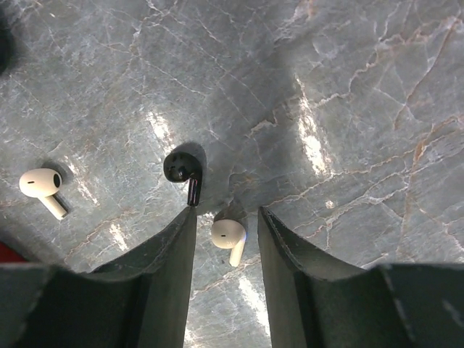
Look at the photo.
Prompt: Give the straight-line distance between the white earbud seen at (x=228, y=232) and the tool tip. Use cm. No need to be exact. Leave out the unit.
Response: 1

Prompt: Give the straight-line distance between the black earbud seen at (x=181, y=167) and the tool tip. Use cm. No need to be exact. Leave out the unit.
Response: 4

